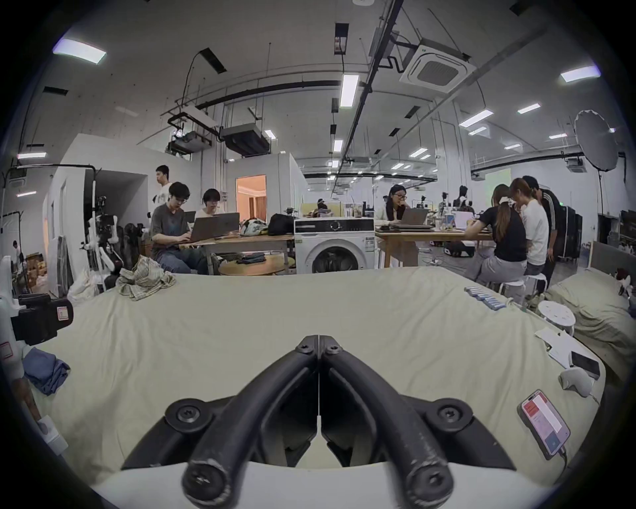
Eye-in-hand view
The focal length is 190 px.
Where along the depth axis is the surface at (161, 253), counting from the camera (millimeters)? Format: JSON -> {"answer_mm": 1361}
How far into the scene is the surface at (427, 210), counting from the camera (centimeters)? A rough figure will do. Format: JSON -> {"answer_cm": 164}
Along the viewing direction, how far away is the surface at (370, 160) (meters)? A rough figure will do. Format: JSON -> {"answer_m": 7.58}
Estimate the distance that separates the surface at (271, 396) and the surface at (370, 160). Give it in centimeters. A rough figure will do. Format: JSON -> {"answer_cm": 897}
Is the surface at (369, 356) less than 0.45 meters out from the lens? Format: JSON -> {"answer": true}
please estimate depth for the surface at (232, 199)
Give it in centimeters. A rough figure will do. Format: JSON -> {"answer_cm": 588}
